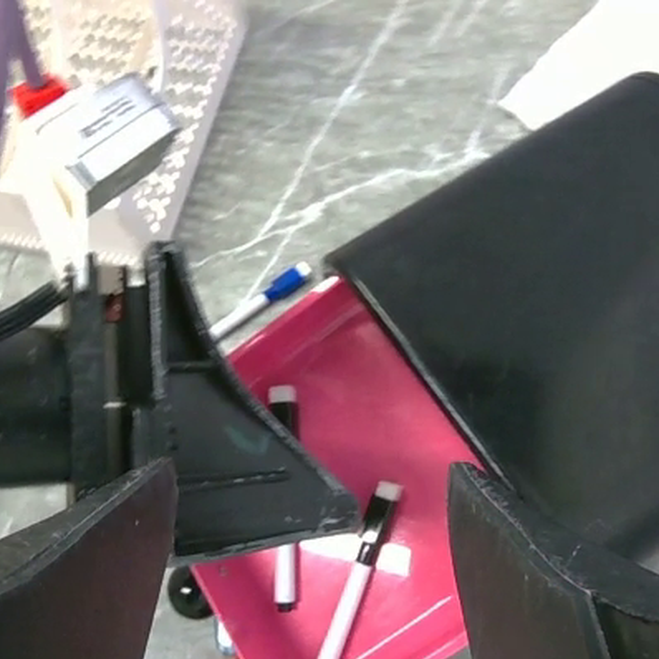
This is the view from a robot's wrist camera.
Input: How far to the side of the end effector does the pink tray at column 375, row 426 lie?
Output: 1.0 inches to the right.
Input: What is the projected distance from the fingertips to the pink tray at column 375, row 426 along the approach direction?
Output: Roughly 4.6 inches ahead of the tips.
